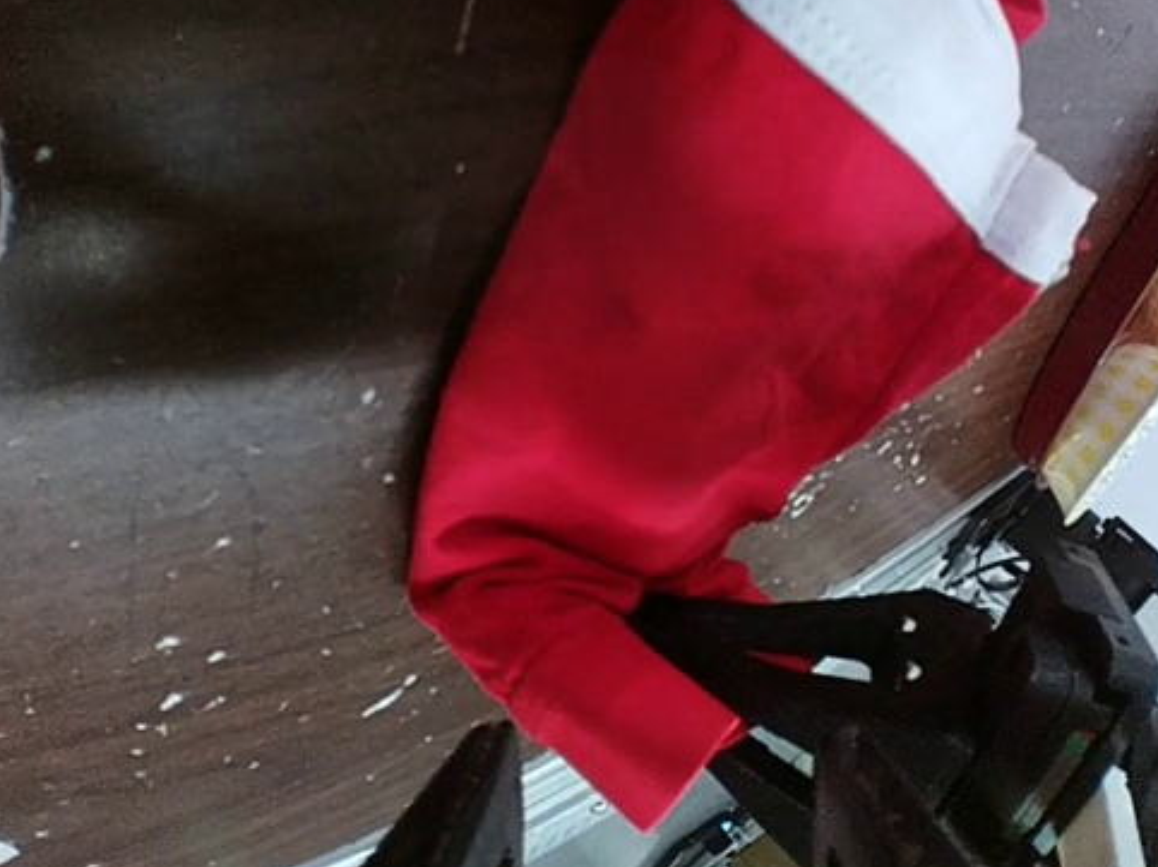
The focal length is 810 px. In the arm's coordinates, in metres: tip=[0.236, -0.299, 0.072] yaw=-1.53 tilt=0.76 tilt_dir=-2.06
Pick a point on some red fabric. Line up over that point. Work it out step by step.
Red fabric: at (736, 277)
Spot straight below the gripper: (447, 479)
Offset right in the image ≈ 0.040 m
Offset up in the image ≈ 0.033 m
Image right, in the arm's axes = (cos(yaw), sin(yaw)) = (cos(-1.53), sin(-1.53)) = (0.041, -0.999)
Image up, in the arm's axes = (-sin(yaw), cos(yaw)) = (0.999, 0.041)
Move = offset right · image right + offset up · image up = 0.040 · (0.041, -0.999) + 0.033 · (0.999, 0.041) = (0.035, -0.039) m
Goal = tip + move = (0.236, -0.299) + (0.035, -0.039) = (0.271, -0.338) m
Distance to move = √(0.035² + (-0.039)²) = 0.052 m
Lined up already (within 0.02 m)? 0.052 ≥ 0.02, so no
